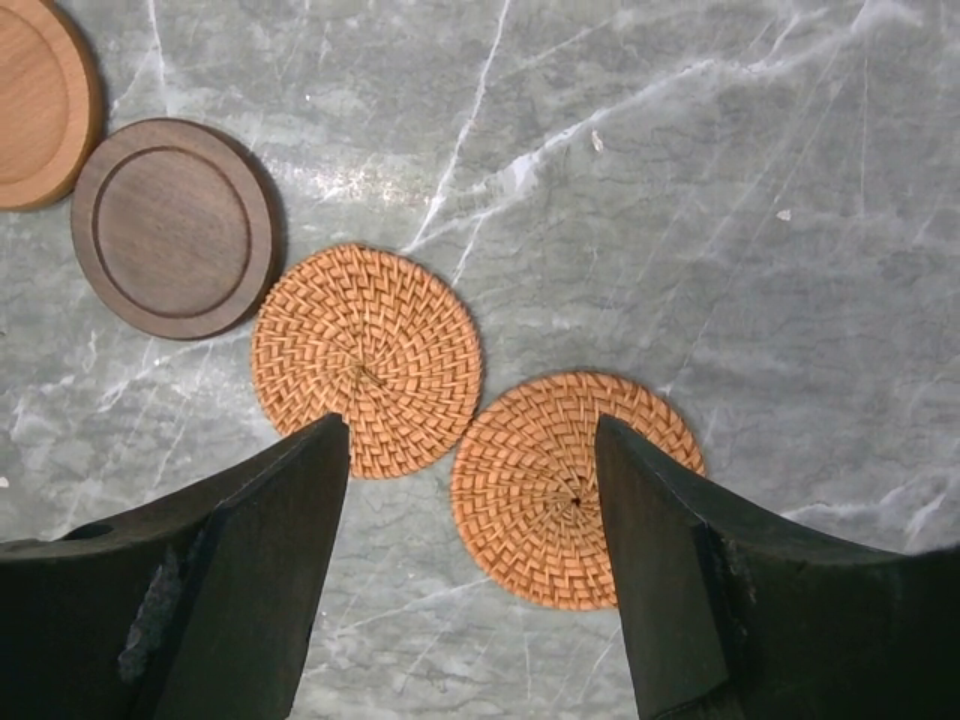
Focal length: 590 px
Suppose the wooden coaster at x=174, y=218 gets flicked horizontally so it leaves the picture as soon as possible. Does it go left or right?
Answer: left
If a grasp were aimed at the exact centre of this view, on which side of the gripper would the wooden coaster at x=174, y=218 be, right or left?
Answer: left
